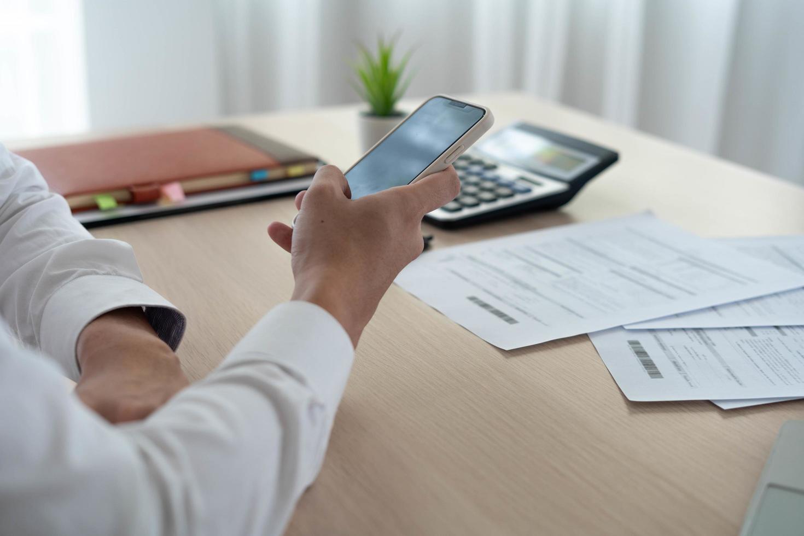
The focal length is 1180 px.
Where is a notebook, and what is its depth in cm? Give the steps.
Position in the image: (167, 169)
Endpoints: (20, 155), (316, 160)
Size in pixels = sqrt((316 - 20)^2 + (160 - 155)^2) = 296 px
True size: about 24.1 cm
Distance = focal length * true size / size in pixels = 1180 * 24.1 / 296 = 96.1 cm
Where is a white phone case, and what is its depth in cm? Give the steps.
Position in the image: (452, 148)
Endpoints: (345, 172), (494, 121)
Size in pixels = sqrt((494 - 345)^2 + (172 - 121)^2) = 157 px
True size: about 9.6 cm
Distance = focal length * true size / size in pixels = 1180 * 9.6 / 157 = 72.2 cm
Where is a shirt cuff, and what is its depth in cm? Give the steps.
Position in the image: (97, 304)
Endpoints: (42, 323), (171, 304)
Size in pixels = sqrt((171 - 42)^2 + (323 - 304)^2) = 130 px
True size: about 7.5 cm
Distance = focal length * true size / size in pixels = 1180 * 7.5 / 130 = 68.1 cm
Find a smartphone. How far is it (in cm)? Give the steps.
Position in the image: (420, 145)
Endpoints: (349, 186), (484, 106)
Size in pixels = sqrt((484 - 349)^2 + (186 - 106)^2) = 157 px
True size: about 10.0 cm
Distance = focal length * true size / size in pixels = 1180 * 10.0 / 157 = 75.2 cm
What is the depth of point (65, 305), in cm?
68.0
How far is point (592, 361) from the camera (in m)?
0.70
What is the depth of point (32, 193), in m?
0.79
